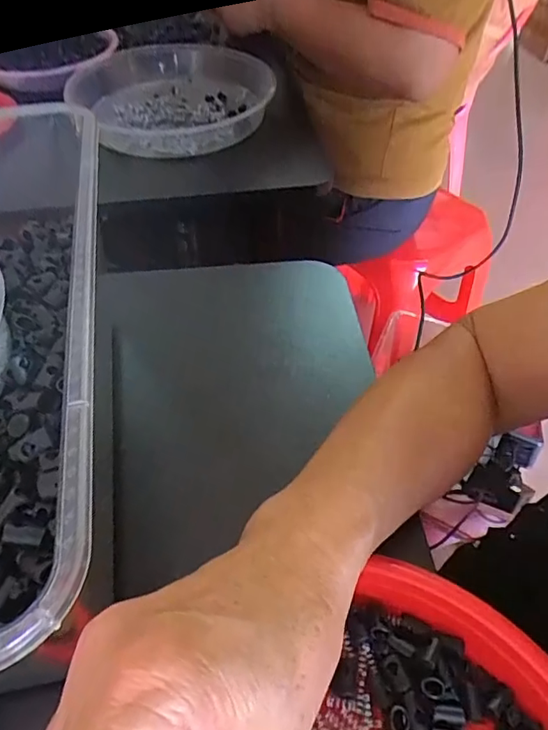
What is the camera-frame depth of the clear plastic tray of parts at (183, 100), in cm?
56.8
